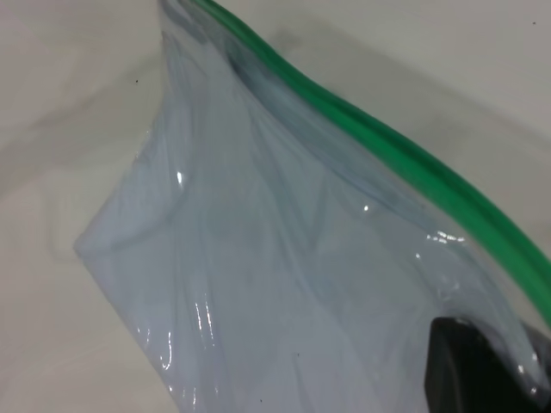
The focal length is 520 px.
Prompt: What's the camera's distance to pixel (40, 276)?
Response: 381 mm

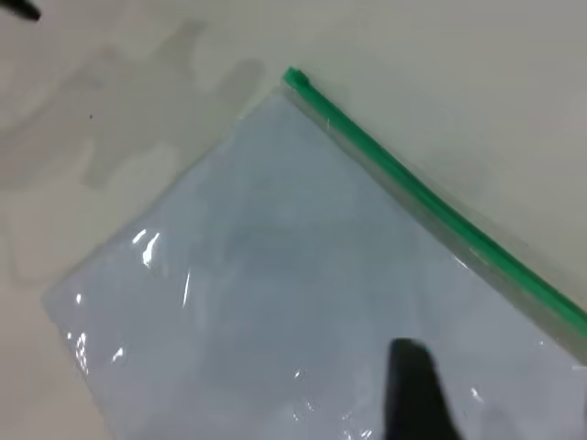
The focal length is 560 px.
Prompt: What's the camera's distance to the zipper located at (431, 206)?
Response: 308 mm

